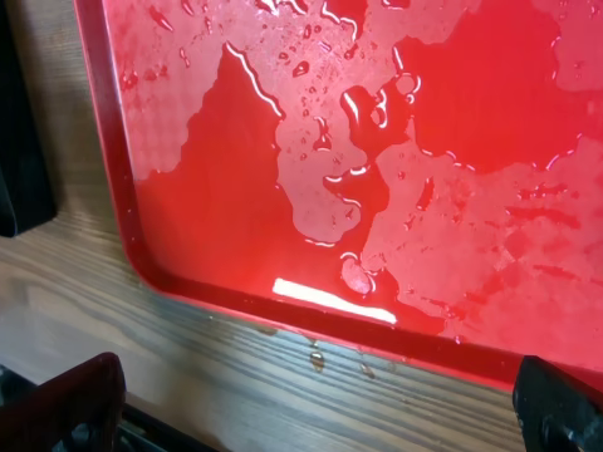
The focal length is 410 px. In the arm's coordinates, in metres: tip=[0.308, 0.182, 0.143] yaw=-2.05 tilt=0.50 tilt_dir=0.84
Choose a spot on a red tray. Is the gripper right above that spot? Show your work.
Red tray: at (416, 173)
Spot straight below the gripper: (450, 214)
Offset right in the image ≈ -0.020 m
Offset up in the image ≈ 0.021 m
Image right, in the arm's axes = (cos(yaw), sin(yaw)) = (cos(-2.05), sin(-2.05)) = (-0.461, -0.887)
Image up, in the arm's axes = (-sin(yaw), cos(yaw)) = (0.887, -0.461)
Move = offset right × image right + offset up × image up = -0.020 × (-0.461, -0.887) + 0.021 × (0.887, -0.461) = (0.028, 0.008) m
New position = tip + move = (0.308, 0.182) + (0.028, 0.008) = (0.336, 0.190) m
Distance to move = √(0.028² + 0.008²) = 0.029 m
Lined up (within 0.02 m)? 0.029 ≥ 0.02, so no
